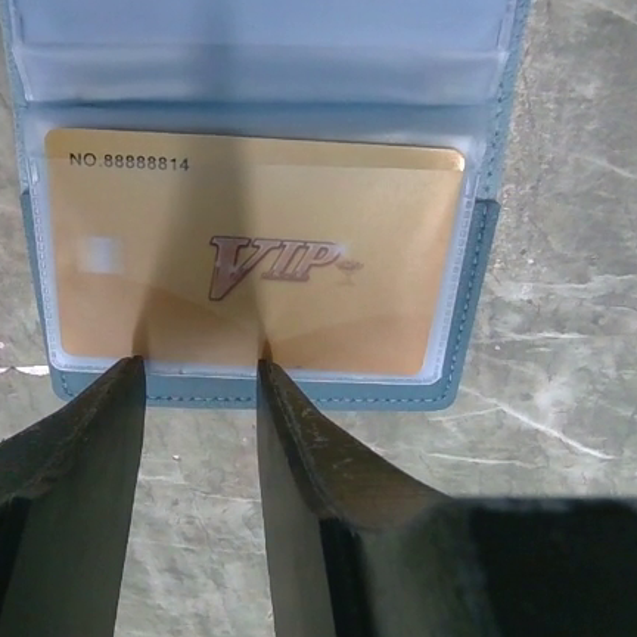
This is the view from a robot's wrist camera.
Since the orange-gold card @ (251, 249) won't move, the card holder @ (146, 103) must go to the right in the image to meet it.
Vertical direction in the photo, the card holder @ (146, 103) to the orange-gold card @ (251, 249): down.
